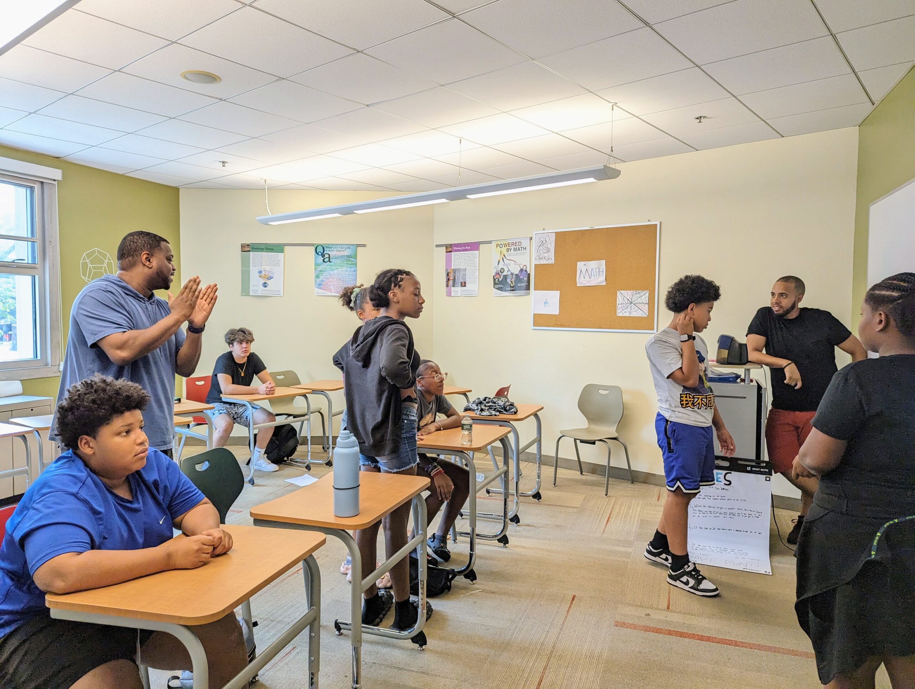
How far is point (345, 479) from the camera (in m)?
1.884
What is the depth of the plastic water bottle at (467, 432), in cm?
311.7
